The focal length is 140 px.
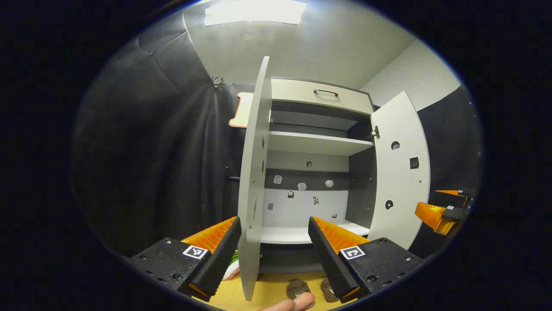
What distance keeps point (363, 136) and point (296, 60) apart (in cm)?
165.2

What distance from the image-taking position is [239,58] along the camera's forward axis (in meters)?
1.40

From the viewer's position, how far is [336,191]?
68.2cm

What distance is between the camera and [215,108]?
0.84 m

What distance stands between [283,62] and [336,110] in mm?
1625

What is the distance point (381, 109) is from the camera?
0.40 meters

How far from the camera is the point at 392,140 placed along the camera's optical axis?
360mm

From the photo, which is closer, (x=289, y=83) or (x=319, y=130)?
(x=289, y=83)

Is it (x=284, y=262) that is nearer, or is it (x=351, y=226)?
(x=284, y=262)

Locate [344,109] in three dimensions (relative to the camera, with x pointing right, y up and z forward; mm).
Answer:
(295, 235, 508)

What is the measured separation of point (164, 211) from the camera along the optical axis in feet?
1.36

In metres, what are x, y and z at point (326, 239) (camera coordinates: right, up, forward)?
(0.043, -0.078, 0.093)

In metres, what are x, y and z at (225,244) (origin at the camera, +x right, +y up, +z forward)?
(-0.041, -0.081, 0.087)

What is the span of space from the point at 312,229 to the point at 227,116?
0.90 meters

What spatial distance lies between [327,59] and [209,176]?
2.02 meters

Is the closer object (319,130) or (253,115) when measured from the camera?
(253,115)

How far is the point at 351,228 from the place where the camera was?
1.612 feet

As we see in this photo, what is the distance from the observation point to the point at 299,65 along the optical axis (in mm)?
1529

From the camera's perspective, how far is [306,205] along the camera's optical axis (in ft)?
2.21

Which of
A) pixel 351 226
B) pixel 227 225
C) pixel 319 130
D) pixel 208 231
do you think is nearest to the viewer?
pixel 208 231

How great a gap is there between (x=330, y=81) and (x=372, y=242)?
2.35 m

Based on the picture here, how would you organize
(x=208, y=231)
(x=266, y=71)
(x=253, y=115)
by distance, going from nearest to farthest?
(x=208, y=231), (x=253, y=115), (x=266, y=71)

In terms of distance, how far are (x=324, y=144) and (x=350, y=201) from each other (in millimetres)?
395
